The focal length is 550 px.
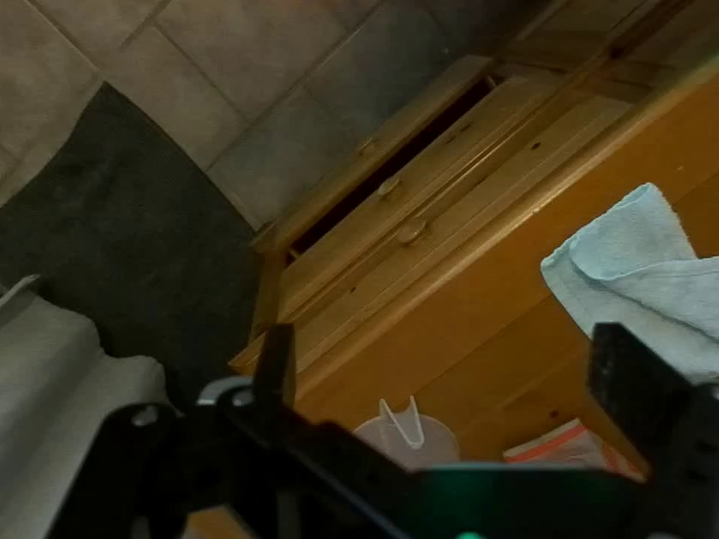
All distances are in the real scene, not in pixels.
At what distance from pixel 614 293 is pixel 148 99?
1.100m

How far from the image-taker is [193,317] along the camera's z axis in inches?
57.04

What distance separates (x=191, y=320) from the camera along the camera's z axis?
1452 mm

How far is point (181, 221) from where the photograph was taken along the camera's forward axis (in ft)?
4.416

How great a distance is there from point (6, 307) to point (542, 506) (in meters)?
1.502

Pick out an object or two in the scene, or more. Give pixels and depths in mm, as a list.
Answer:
- top drawer (487, 186): 666 mm

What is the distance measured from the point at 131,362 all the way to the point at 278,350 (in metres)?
1.456

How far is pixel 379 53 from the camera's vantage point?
1241 millimetres

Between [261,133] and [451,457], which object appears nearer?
[451,457]

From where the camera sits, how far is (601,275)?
513 millimetres

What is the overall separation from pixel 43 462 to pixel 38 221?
1.884 ft

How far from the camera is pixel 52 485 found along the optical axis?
43.86 inches

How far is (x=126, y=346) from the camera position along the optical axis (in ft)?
4.817

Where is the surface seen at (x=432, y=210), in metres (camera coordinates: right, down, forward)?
(0.097, -0.078, 0.736)

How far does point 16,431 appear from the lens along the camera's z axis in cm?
112.3

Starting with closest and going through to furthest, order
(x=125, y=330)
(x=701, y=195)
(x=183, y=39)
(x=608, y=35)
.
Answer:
(x=701, y=195) → (x=608, y=35) → (x=183, y=39) → (x=125, y=330)

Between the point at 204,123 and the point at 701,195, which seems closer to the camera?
the point at 701,195

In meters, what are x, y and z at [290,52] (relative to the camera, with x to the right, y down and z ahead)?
(-0.156, -0.487, 1.230)
